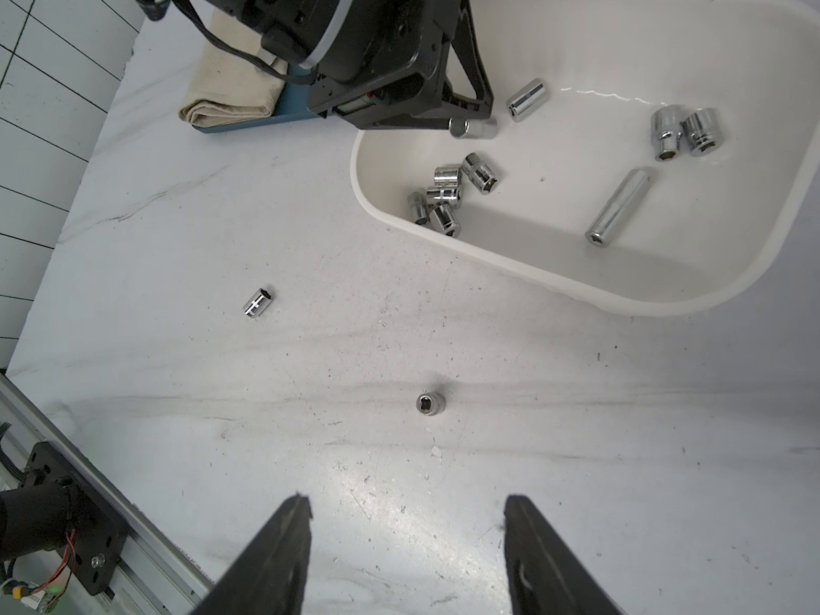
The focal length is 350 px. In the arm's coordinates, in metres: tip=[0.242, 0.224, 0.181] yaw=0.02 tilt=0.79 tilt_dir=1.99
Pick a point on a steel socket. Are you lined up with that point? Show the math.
Steel socket: pixel (478, 168)
Where the gripper would land if lowered vertically: (496, 451)
Error right in the picture ≈ -0.002 m
Error up in the picture ≈ 0.198 m
Picture right, in the arm's axes = (cos(yaw), sin(yaw)) = (cos(0.02), sin(0.02)) = (1.000, 0.020)
Picture up, in the arm's axes = (-sin(yaw), cos(yaw)) = (-0.020, 1.000)
Move = error right × picture right + error up × picture up = -0.002 × (1.000, 0.020) + 0.198 × (-0.020, 1.000) = (-0.006, 0.198) m
New position = tip + move = (0.242, 0.224) + (-0.006, 0.198) = (0.236, 0.422) m
Distance to move = √((-0.006)² + 0.198²) = 0.198 m
Lined up (within 0.02 m)? 0.198 ≥ 0.02, so no
